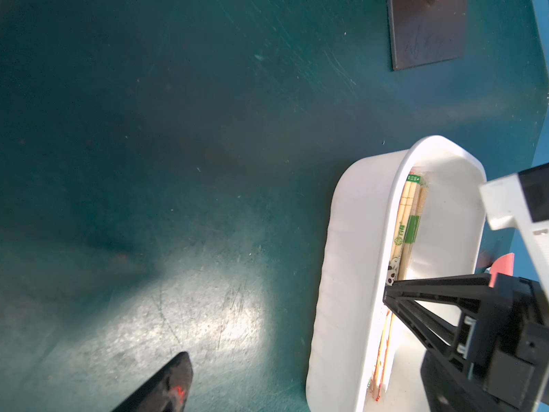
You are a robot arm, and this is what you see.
Q: distance left right from fingers to the shallow white plastic tray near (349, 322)?
[a] 3 cm left
[b] 3 cm right
A: b
Q: how far r the fingers from the metal plate near (426, 23)
[a] 27 cm
[b] 44 cm
[c] 17 cm
[d] 73 cm
A: a
Q: How far should I advance the hand so its fingertips are level with the shallow white plastic tray?
[a] 4 cm
[b] 19 cm
[c] 42 cm
[d] 9 cm
A: a
